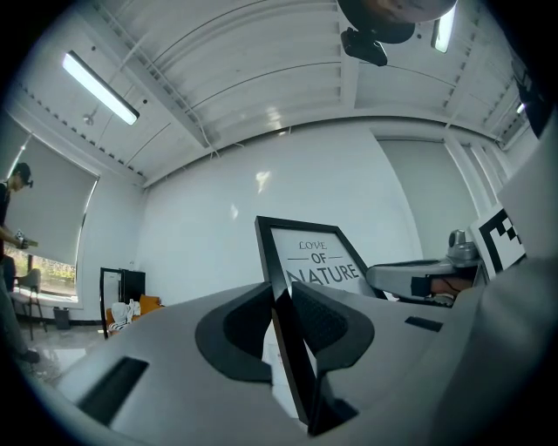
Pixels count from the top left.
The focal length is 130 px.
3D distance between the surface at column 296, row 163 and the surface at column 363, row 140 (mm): 770
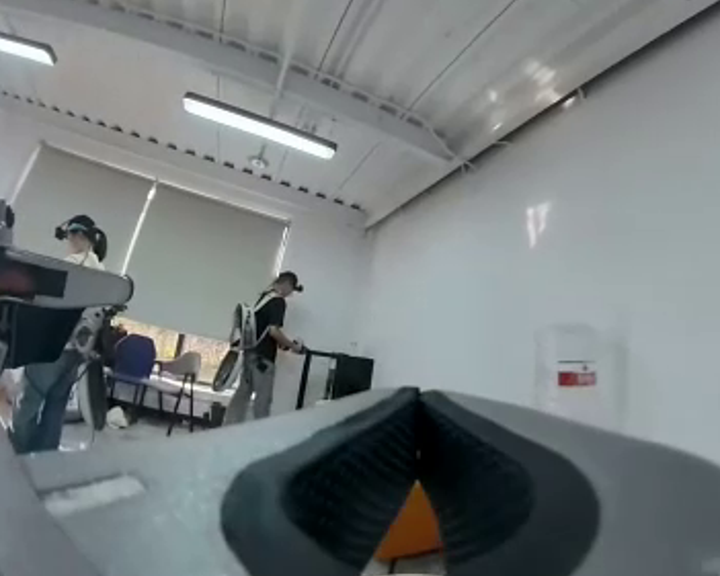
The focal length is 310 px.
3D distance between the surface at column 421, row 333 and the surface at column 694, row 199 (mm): 2117
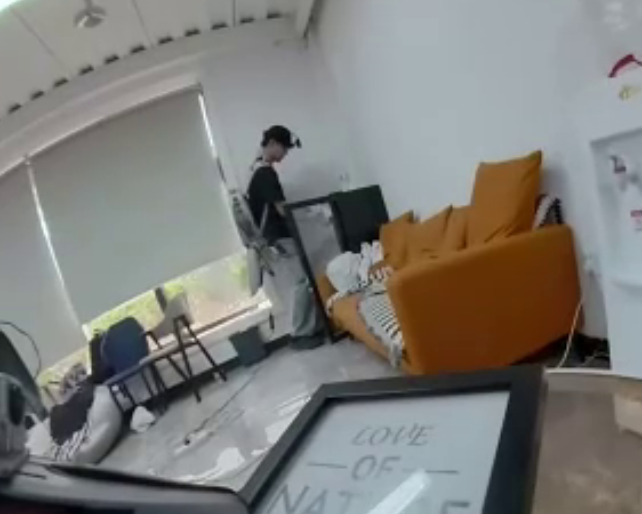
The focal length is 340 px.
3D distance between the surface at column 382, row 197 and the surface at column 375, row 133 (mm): 495
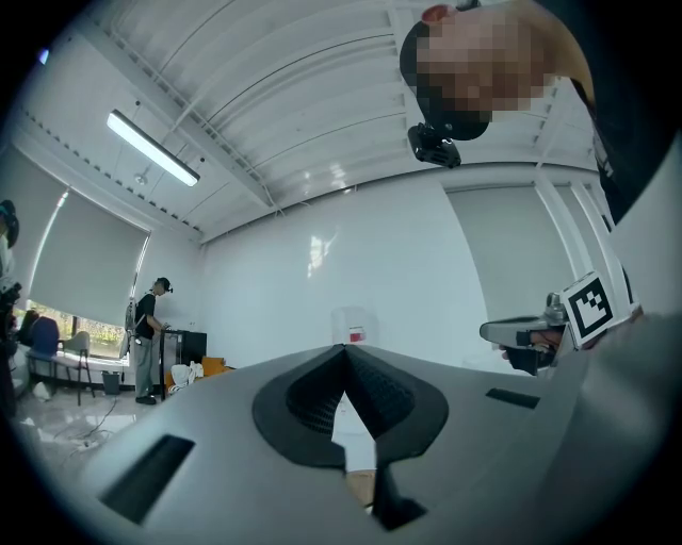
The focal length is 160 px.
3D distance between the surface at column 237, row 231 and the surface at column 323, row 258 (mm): 1838
